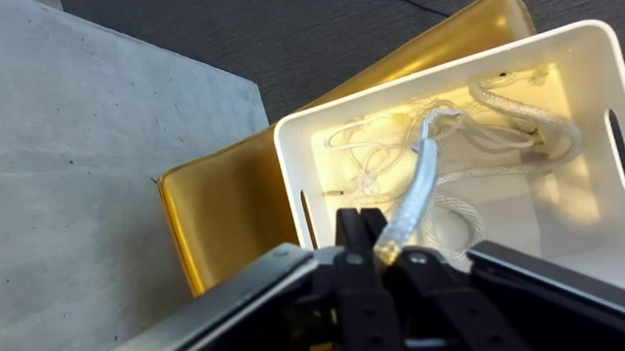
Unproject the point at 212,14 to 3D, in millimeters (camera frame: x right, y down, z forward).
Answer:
(-364, -583, 1677)

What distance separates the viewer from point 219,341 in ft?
0.305

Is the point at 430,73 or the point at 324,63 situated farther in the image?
the point at 324,63

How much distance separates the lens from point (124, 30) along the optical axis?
5.759 feet

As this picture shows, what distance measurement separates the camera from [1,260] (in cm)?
47.3

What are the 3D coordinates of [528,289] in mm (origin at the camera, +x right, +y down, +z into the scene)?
(54, 29, 118)

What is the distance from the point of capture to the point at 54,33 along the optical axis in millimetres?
673

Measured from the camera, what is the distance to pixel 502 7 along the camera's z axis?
2.308 ft

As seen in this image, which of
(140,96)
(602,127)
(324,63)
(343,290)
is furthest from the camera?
(324,63)

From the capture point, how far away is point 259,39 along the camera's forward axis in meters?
1.639

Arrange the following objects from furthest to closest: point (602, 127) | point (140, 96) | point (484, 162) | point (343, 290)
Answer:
point (140, 96) > point (484, 162) > point (602, 127) > point (343, 290)

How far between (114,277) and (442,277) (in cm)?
60.4

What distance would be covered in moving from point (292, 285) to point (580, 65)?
23.91 inches

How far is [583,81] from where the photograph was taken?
600 millimetres

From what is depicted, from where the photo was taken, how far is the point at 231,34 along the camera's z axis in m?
1.662

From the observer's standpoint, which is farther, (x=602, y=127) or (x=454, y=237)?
(x=454, y=237)

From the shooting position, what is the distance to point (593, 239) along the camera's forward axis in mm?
657

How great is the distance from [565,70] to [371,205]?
0.316m

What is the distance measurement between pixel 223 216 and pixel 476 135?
379 millimetres

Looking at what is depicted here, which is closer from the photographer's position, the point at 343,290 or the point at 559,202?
the point at 343,290

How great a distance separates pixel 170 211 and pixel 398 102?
36.7 cm

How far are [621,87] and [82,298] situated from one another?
0.670m

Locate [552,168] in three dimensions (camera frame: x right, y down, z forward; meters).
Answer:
(0.330, -0.009, 0.659)
